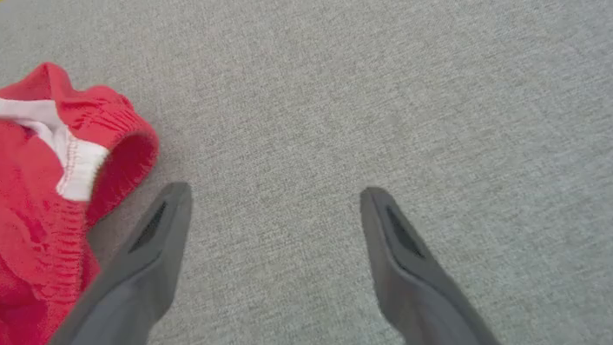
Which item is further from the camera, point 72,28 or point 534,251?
point 72,28

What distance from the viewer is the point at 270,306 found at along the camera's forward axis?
0.468 ft

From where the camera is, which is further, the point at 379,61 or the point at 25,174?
the point at 379,61

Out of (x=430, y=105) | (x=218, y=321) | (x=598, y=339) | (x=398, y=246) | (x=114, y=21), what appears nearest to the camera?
(x=398, y=246)

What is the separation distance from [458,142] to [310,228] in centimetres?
6.0

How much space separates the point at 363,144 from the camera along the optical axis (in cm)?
16.2

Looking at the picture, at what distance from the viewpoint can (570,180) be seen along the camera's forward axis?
5.61 inches

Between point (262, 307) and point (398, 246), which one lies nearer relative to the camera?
point (398, 246)

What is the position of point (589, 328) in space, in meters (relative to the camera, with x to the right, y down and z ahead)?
(0.076, 0.042, 0.124)

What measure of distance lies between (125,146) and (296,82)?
7.5cm

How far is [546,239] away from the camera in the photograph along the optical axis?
13.6 centimetres

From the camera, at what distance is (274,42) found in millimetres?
197

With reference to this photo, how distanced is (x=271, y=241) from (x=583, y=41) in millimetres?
135

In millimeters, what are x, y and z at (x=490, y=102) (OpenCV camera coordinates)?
(66, -25, 160)

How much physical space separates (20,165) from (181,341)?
8.3cm

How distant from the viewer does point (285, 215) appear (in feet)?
0.51

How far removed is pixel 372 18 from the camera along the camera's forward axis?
0.627 ft

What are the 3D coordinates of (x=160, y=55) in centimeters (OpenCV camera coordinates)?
(-7.4, -6.0, 21.2)

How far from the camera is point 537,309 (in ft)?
0.42

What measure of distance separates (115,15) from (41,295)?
180 millimetres

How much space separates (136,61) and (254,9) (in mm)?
67

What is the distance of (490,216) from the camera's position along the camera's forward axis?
142mm

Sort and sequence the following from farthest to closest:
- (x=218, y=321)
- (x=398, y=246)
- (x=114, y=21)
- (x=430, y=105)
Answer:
(x=114, y=21) → (x=430, y=105) → (x=218, y=321) → (x=398, y=246)
